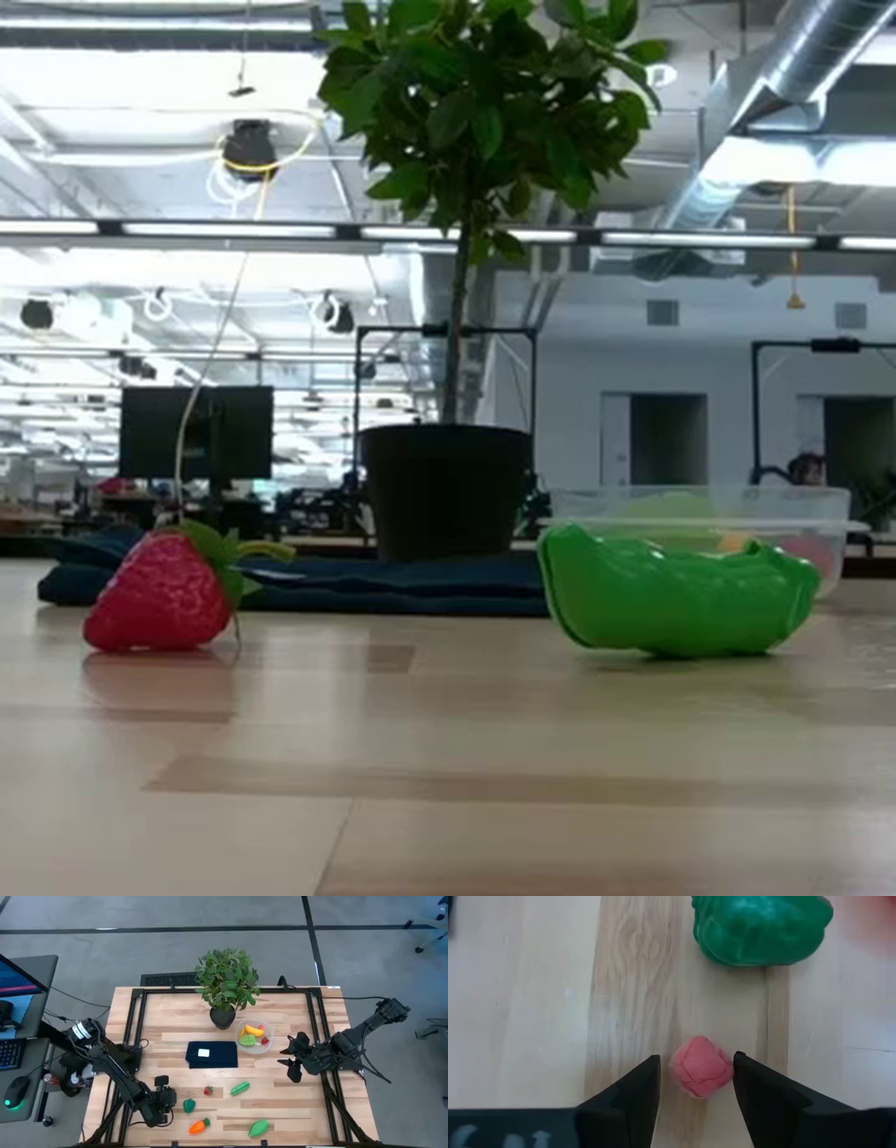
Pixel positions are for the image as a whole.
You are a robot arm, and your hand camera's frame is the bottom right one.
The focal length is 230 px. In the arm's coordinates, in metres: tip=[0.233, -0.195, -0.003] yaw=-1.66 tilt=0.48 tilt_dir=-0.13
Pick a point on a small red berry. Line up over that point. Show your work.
Small red berry: at (702, 1068)
Going straight down, the gripper lands at: (694, 1063)
Error right in the picture ≈ 0.002 m
Error up in the picture ≈ -0.001 m
Picture right, in the arm's axes = (cos(yaw), sin(yaw)) = (cos(-1.66), sin(-1.66)) = (-0.089, -0.996)
Picture up, in the arm's axes = (-sin(yaw), cos(yaw)) = (0.996, -0.089)
Move = error right × picture right + error up × picture up = 0.002 × (-0.089, -0.996) + (-0.001) × (0.996, -0.089) = (-0.001, -0.002) m
Target = tip + move = (0.233, -0.195) + (-0.001, -0.002) = (0.232, -0.197) m
Length of the move = √((-0.001)² + (-0.002)²) = 0.002 m
Lined up already (within 0.02 m)? 0.002 < 0.02, so yes
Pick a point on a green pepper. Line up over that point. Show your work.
Green pepper: at (760, 927)
Going straight down, the gripper lands at: (694, 1063)
Error right in the picture ≈ 0.022 m
Error up in the picture ≈ 0.050 m
Picture right, in the arm's axes = (cos(yaw), sin(yaw)) = (cos(-1.66), sin(-1.66)) = (-0.089, -0.996)
Picture up, in the arm's axes = (-sin(yaw), cos(yaw)) = (0.996, -0.089)
Move = error right × picture right + error up × picture up = 0.022 × (-0.089, -0.996) + 0.050 × (0.996, -0.089) = (0.048, -0.026) m
Target = tip + move = (0.233, -0.195) + (0.048, -0.026) = (0.281, -0.221) m
Length of the move = √(0.048² + (-0.026)²) = 0.055 m
Lined up already (within 0.02 m)? 0.055 ≥ 0.02, so no
